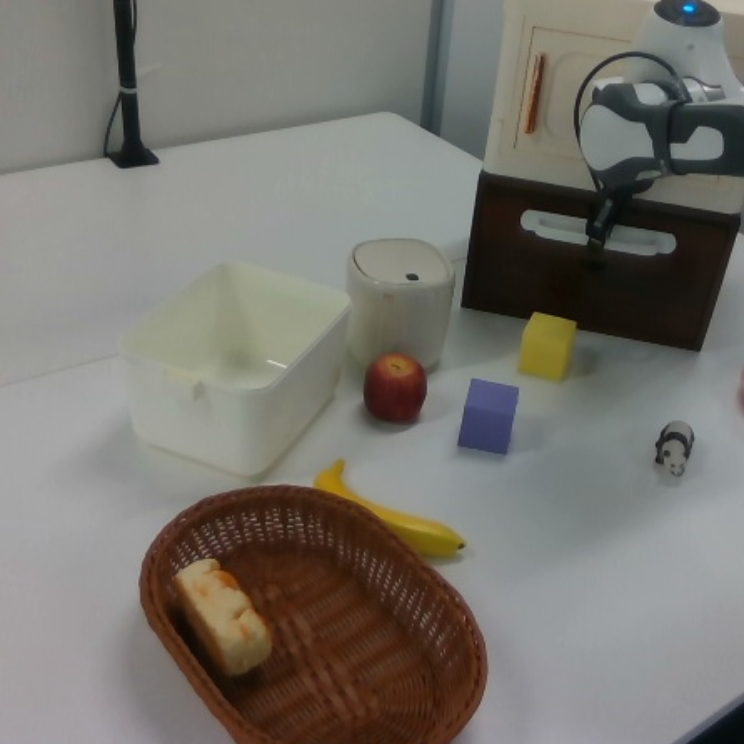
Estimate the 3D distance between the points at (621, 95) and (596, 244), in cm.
33.7
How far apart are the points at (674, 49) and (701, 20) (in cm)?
3.7
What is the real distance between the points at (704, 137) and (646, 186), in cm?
31.8
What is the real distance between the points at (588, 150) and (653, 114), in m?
0.10
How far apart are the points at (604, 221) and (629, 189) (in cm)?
4.9
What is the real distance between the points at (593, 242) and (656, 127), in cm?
37.5
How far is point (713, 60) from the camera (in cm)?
103.1
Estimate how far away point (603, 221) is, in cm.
123.2
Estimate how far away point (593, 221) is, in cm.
123.3
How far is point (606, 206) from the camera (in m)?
1.23
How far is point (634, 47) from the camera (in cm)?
108.3
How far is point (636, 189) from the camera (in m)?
1.21
